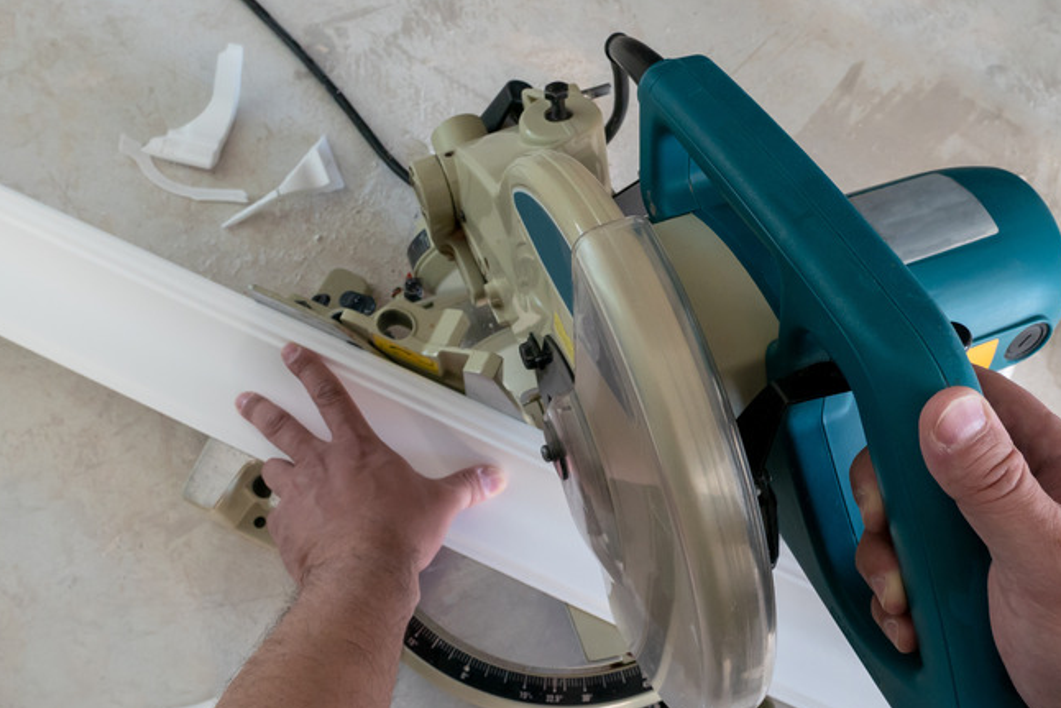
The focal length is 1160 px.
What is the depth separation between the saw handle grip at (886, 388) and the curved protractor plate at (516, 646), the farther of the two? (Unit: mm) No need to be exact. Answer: 274 mm more distance.
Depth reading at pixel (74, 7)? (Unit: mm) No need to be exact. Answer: 960 mm or so.
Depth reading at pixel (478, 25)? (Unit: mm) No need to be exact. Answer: Depth: 977 mm.
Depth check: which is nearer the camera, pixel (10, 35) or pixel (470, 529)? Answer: Pixel (470, 529) is closer.
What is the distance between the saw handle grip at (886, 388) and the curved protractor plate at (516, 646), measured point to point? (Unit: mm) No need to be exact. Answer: That's roughly 346 mm.
